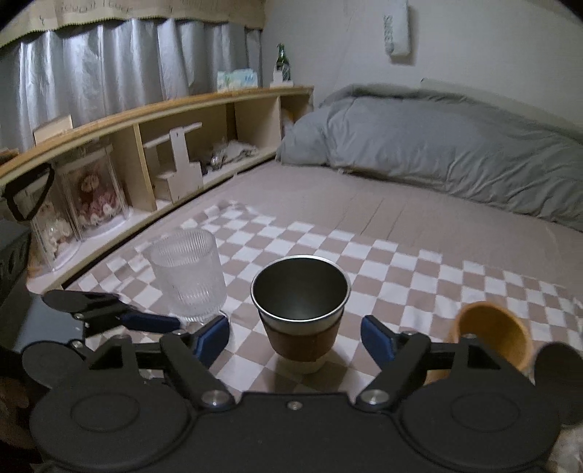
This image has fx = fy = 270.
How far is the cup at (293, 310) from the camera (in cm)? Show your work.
Physical size ≈ 9.8 cm
Edges: (279, 355), (311, 255)
Size in the image = √((311 - 279)² + (355 - 255)²) = 105 px
Distance = focal length × physical size / size in the image = 270 × 9.8 / 105 = 25.2 cm
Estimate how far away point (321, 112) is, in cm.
100.6
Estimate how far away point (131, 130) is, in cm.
54.0
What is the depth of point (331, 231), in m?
0.499
